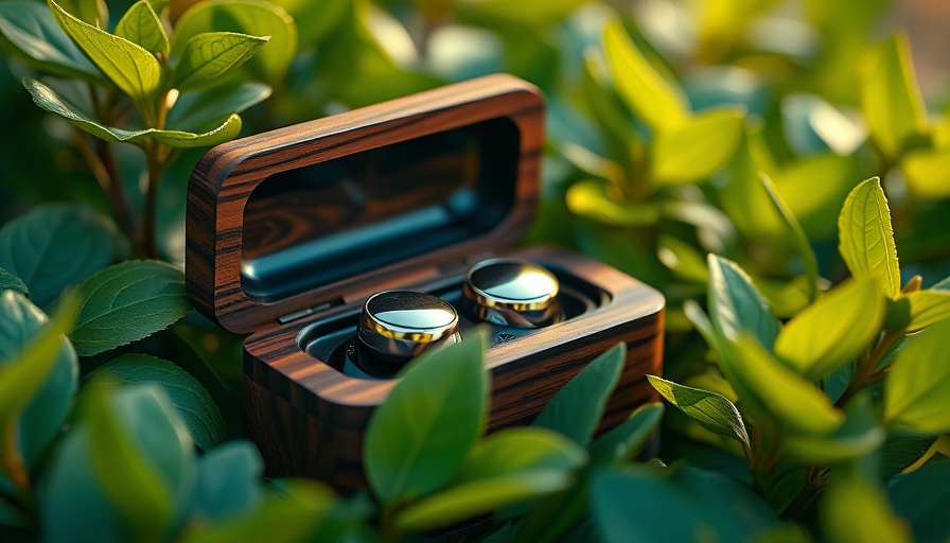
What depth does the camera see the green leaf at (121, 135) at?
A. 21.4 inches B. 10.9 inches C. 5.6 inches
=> B
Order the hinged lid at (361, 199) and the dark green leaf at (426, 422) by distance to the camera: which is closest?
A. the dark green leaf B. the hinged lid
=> A
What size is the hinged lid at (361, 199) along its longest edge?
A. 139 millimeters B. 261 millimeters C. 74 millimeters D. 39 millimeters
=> C
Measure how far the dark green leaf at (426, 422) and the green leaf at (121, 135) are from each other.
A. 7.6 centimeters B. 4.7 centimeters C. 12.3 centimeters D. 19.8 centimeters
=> A
